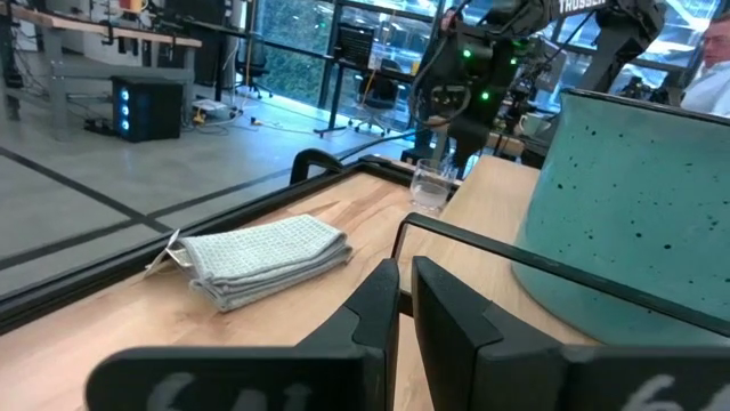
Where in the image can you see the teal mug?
[639, 217]

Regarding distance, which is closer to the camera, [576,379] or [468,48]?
[576,379]

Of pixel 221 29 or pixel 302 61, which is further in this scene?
pixel 302 61

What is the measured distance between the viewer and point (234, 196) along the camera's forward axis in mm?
2576

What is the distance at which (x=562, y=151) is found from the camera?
18.1cm

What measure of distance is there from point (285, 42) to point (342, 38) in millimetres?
915

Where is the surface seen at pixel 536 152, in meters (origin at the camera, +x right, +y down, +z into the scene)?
(0.309, -0.105, 0.678)

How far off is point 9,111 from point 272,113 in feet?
8.422

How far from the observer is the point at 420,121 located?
0.592m

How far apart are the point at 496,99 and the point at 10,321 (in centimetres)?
59.7

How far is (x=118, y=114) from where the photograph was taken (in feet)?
9.830

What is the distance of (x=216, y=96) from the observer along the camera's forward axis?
4497 mm

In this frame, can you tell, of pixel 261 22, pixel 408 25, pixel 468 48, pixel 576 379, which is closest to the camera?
pixel 576 379

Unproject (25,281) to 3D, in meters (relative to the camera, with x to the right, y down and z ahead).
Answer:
(-1.367, 0.287, 1.456)

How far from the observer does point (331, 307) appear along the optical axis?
0.377 m

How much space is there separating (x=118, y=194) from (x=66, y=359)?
240.4 centimetres

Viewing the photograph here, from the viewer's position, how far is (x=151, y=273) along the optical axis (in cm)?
36.3

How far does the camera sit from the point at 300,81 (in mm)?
4972
